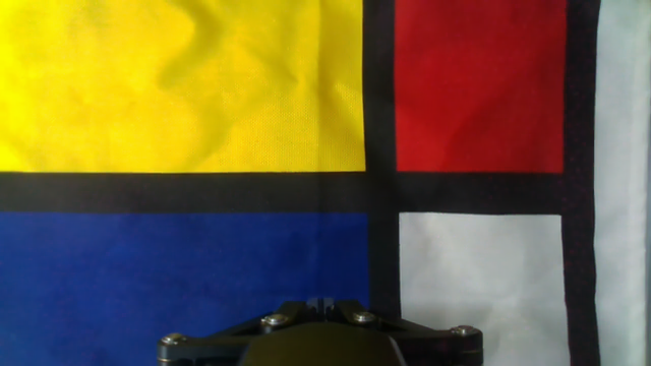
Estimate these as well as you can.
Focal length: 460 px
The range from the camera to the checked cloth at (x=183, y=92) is 30 centimeters.
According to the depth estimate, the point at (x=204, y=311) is 30 centimeters from the camera.
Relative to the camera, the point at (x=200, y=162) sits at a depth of 30 centimeters.
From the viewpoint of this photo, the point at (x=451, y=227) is 30 centimeters away.
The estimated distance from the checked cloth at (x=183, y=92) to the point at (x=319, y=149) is 10 centimeters.
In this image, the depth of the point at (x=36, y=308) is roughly 30 centimeters.
